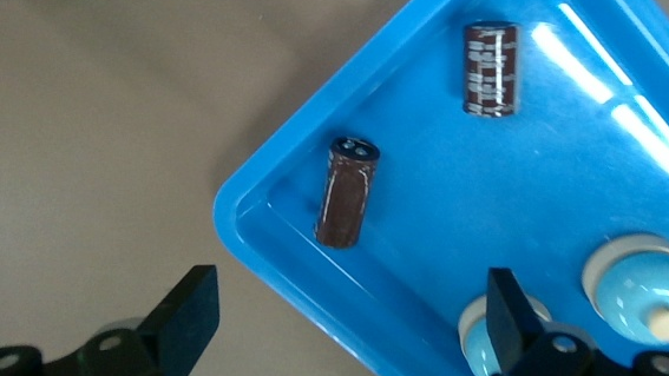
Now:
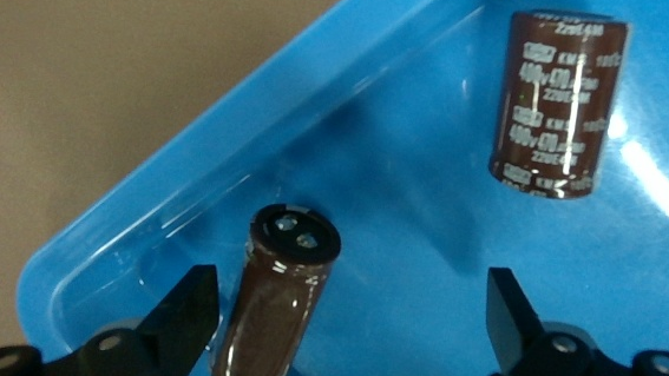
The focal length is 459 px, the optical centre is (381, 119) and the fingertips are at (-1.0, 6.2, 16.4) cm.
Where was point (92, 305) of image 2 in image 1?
[248, 217]
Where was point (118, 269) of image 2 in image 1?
[256, 199]
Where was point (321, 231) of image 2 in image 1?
[368, 148]
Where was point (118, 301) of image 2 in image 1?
[259, 216]
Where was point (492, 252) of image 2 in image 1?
[466, 149]
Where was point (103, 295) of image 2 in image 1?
[251, 212]
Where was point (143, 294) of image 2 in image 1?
[271, 212]
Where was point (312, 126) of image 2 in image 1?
[369, 95]
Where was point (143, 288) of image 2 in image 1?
[270, 208]
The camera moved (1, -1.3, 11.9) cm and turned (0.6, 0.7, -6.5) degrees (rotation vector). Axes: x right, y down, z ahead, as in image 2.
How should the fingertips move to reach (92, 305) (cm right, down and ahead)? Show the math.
In image 1: (248, 217)
Lens distortion: small
Corrected for the turn = (248, 217) rotated by (-0.6, -0.7, 6.5) degrees = (231, 206)
Parallax in x = 231 - 92 = 139 px
Pixels from centre = 231 - 381 = -150 px
Depth = (focal length · move right - pixels from centre · move ahead) / parallax = (459 · 1 - (-150) · 11.9) / 139 = (459 - (-1785)) / 139 = 2244 / 139 = 16.1 cm
Right of the camera ≈ -10.3 cm
Down from the camera ≈ 6.6 cm
Offset = (right, down, depth) - fingertips = (-10.3, 6.6, 16.1) - (-1.0, 6.2, 16.4) = (-9.3, 0.4, -0.3) cm
Would the fingertips close on that exact spot? no
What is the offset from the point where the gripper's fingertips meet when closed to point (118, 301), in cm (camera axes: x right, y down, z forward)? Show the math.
In image 1: (259, 216)
Lens distortion: small
Corrected for the turn = (259, 216) rotated by (-0.6, -0.7, 6.5) degrees = (242, 207)
Parallax in x = 242 - 118 = 124 px
Pixels from centre = 242 - 381 = -139 px
Depth = (focal length · move right - pixels from centre · move ahead) / parallax = (459 · 1 - (-139) · 11.9) / 124 = (459 - (-1654.1)) / 124 = 2113.1 / 124 = 17.0 cm
Right of the camera ≈ -9.9 cm
Down from the camera ≈ 6.8 cm
Offset = (right, down, depth) - fingertips = (-9.9, 6.8, 17.0) - (-1.0, 6.2, 16.4) = (-8.9, 0.6, 0.6) cm
Would the fingertips close on that exact spot? no
